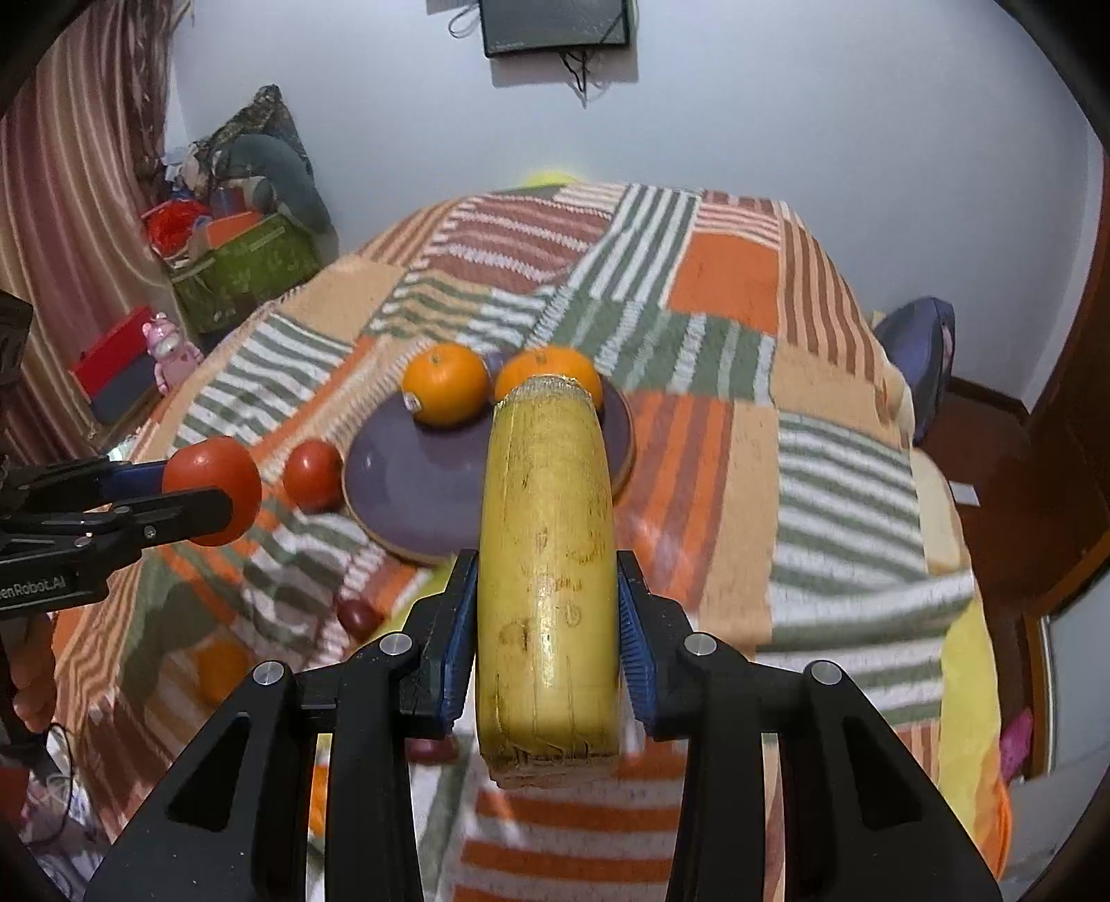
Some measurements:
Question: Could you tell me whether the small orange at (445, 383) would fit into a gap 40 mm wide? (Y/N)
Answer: N

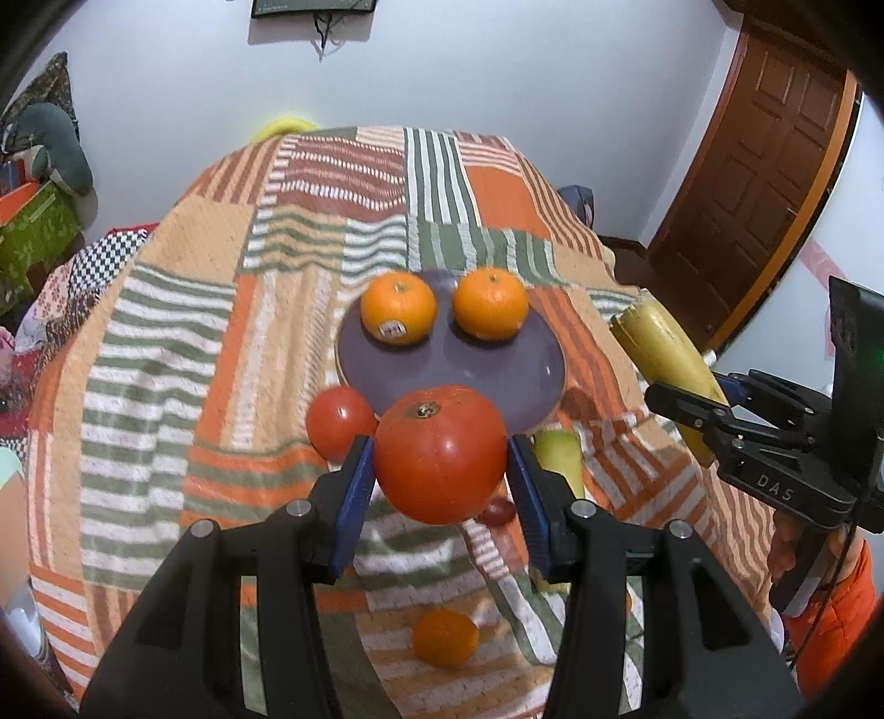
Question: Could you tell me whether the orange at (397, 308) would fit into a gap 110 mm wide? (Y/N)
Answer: Y

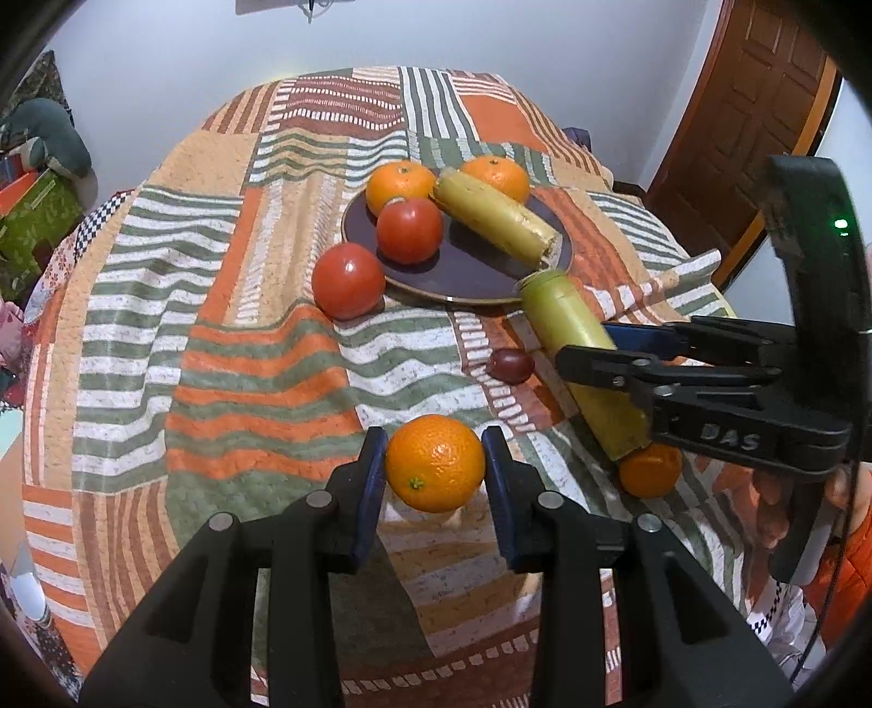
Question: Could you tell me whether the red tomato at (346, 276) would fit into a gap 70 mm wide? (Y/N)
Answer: Y

